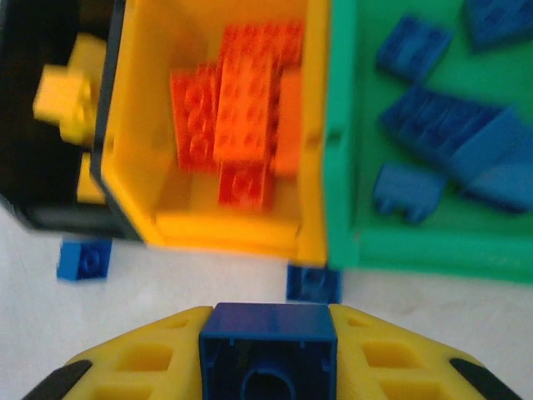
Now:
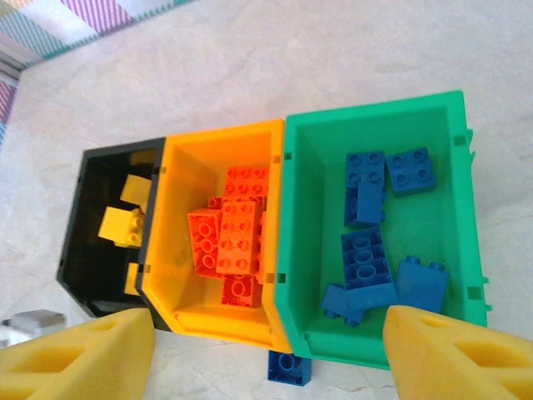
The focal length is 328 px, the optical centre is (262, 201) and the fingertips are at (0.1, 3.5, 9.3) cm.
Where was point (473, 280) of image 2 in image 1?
out of view
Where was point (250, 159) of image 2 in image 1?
[257, 12]
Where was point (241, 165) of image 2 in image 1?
[243, 20]
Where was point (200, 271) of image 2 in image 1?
[185, 162]
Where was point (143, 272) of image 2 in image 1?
[103, 148]
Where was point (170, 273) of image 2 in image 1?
[143, 158]
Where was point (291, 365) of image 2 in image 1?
[319, 282]
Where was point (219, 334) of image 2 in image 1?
[216, 244]
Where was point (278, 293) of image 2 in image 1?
[328, 160]
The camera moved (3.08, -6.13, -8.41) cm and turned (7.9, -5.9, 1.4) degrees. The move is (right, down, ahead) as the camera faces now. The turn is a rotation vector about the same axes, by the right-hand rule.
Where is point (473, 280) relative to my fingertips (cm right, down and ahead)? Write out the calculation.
In image 1: out of view, so can't triangulate
Depth: about 17.6 cm
Right of the camera = (x - centre x) * depth / focal length = (473 - 262) * 17.6 / 328 = 11.3 cm
Down from the camera = (y - centre y) * depth / focal length = (280 - 201) * 17.6 / 328 = 4.2 cm
From the fingertips = (right, down, depth) - fingertips = (11.3, 4.2, 17.6) - (0.1, 3.5, 9.3) = (11.2, 0.7, 8.3) cm
Between the fingers? no
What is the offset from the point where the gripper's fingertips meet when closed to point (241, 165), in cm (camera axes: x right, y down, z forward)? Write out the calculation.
In image 1: (243, 20)
Lens distortion: small
Corrected for the turn = (243, 20) rotated by (-7.9, 5.9, -1.4) degrees = (273, 75)
Disparity in y = 75 - 165 = -90 px
Pixels from centre = 75 - 201 = -126 px
Depth = (focal length * move down - pixels from centre * move ahead) / disparity = (328 * (-6.13) - (-126) * (-8.41)) / (-90) = (-2010.64 - 1059.66) / (-90) = -3070.3 / (-90) = 34.1 cm
Right of the camera = (x - centre x) * depth / focal length = (241 - 262) * 34.1 / 328 = -2.2 cm
Down from the camera = (y - centre y) * depth / focal length = (165 - 201) * 34.1 / 328 = -3.7 cm
From the fingertips = (right, down, depth) - fingertips = (-2.2, -3.7, 34.1) - (0.1, 3.5, 9.3) = (-2.3, -7.2, 24.8) cm
Between the fingers? no
